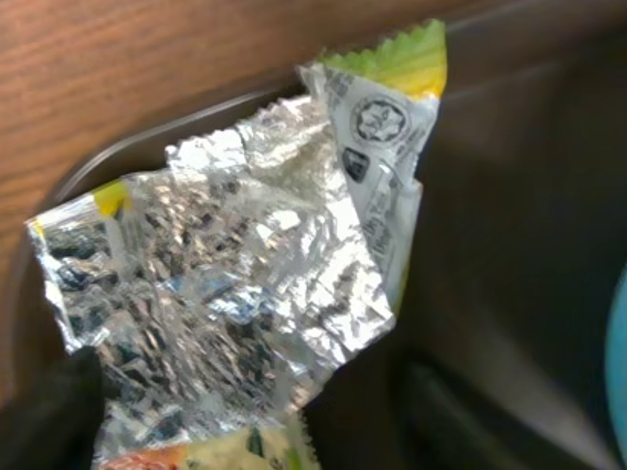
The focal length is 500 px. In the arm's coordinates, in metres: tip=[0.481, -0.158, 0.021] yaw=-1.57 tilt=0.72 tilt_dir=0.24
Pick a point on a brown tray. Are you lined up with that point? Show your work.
Brown tray: pixel (583, 124)
Where the gripper would land if lowered vertically: (241, 369)
Error right in the picture ~ 0.077 m
Error up in the picture ~ 0.055 m
Picture right, in the arm's axes = (cos(yaw), sin(yaw)) = (cos(-1.57), sin(-1.57)) = (0.001, -1.000)
Picture up, in the arm's axes = (-sin(yaw), cos(yaw)) = (1.000, 0.001)
Move = error right * picture right + error up * picture up = 0.077 * (0.001, -1.000) + 0.055 * (1.000, 0.001) = (0.055, -0.077) m
New position = tip + move = (0.481, -0.158) + (0.055, -0.077) = (0.536, -0.235) m
Distance to move = sqrt(0.055**2 + (-0.077)**2) = 0.095 m
Lined up (within 0.02 m)? 0.095 >= 0.02, so no
